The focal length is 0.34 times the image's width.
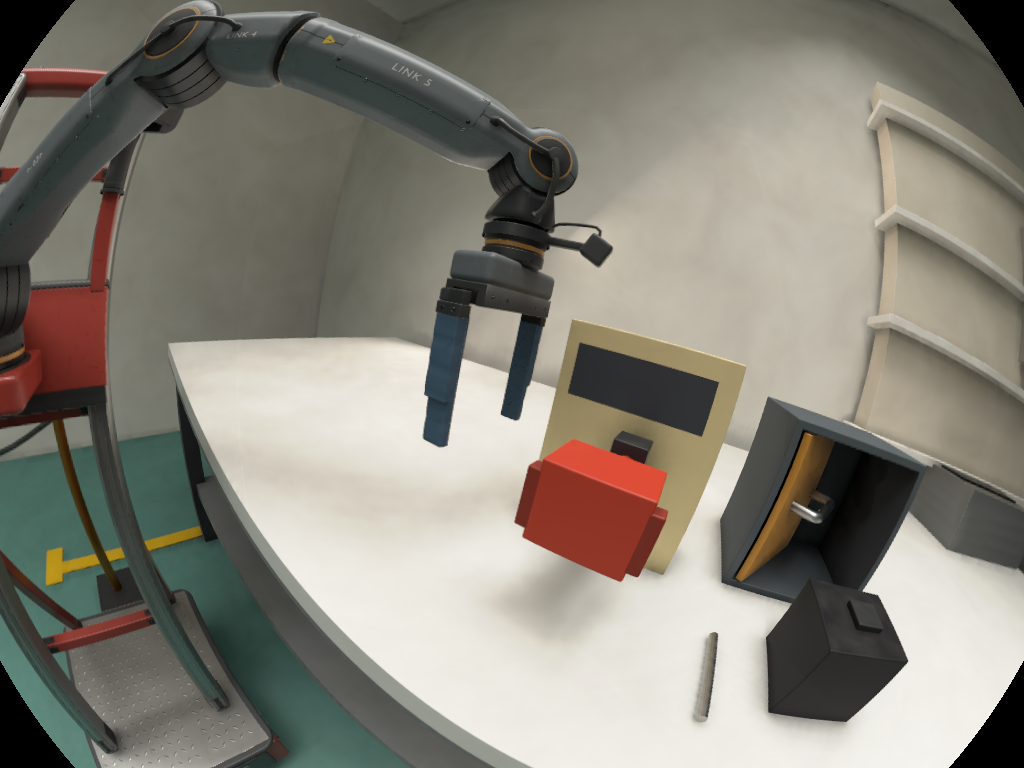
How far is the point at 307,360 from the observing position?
1.044m

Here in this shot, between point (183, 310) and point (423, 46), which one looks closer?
point (183, 310)

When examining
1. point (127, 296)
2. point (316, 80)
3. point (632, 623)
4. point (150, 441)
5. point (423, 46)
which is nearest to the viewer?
point (316, 80)

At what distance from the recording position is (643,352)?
38.8 centimetres

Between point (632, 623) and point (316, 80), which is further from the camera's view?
point (632, 623)

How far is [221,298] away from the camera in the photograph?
1.755m

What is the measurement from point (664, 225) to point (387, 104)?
4.189 feet

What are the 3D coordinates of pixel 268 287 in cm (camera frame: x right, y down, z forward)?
(-176.5, -70.0, 205.2)

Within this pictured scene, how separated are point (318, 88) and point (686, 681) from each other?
2.160ft

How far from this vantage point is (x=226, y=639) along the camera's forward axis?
658mm

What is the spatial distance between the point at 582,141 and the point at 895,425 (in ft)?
5.714

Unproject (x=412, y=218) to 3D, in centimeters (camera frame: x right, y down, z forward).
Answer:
(-59.1, -98.3, 187.0)

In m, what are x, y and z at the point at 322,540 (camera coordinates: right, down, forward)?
(-0.219, 0.181, 0.337)

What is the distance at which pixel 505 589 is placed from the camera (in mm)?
339

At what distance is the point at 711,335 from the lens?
117.2cm

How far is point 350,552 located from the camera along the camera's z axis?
1.097ft

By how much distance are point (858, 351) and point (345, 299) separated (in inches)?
114.06

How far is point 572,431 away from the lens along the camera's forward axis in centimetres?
44.2

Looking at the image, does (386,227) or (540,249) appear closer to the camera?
(540,249)

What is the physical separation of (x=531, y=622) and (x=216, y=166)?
9.011 ft

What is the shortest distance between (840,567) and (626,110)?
5.795 feet

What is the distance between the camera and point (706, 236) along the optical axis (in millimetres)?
1132

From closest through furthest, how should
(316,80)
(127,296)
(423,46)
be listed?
(316,80) → (127,296) → (423,46)
